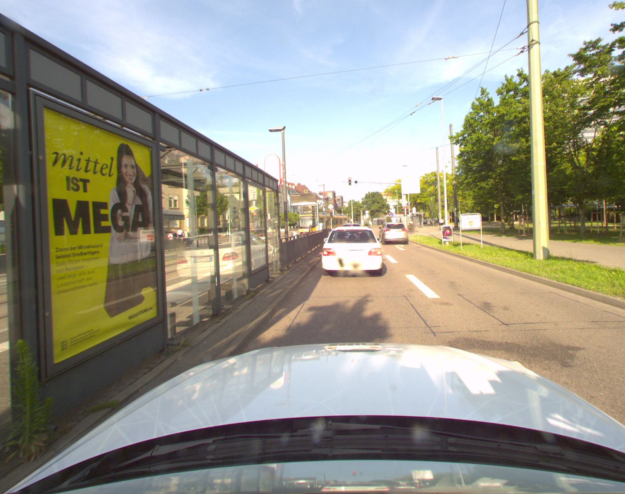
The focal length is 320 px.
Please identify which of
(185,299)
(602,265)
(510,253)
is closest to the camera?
(185,299)

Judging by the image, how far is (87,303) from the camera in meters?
2.66

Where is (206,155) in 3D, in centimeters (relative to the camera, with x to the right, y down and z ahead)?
(-150, -132, 472)

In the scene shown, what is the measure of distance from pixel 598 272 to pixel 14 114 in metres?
10.2

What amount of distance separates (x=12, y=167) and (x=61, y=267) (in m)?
0.70

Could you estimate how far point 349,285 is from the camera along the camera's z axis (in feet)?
26.4

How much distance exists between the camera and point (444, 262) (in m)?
11.4

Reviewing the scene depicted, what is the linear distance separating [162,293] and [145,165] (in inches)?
52.0

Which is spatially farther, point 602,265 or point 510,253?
point 510,253

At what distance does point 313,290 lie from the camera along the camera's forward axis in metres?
7.61

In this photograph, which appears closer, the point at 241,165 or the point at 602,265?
the point at 241,165

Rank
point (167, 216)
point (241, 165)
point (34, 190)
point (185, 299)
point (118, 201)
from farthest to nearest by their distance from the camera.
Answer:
point (241, 165)
point (185, 299)
point (167, 216)
point (118, 201)
point (34, 190)

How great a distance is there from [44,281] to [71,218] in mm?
490

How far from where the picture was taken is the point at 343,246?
8.48 meters

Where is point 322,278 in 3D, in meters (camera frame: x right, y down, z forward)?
(0.35, 0.87, 9.01)

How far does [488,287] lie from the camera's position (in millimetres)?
6983

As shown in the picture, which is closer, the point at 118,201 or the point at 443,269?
the point at 118,201

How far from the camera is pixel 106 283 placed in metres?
2.86

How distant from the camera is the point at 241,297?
6.12 meters

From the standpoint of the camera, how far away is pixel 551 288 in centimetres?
665

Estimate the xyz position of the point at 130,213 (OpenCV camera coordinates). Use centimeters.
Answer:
(-165, -32, 314)

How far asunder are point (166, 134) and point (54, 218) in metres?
1.70

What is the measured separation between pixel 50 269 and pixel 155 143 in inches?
65.2
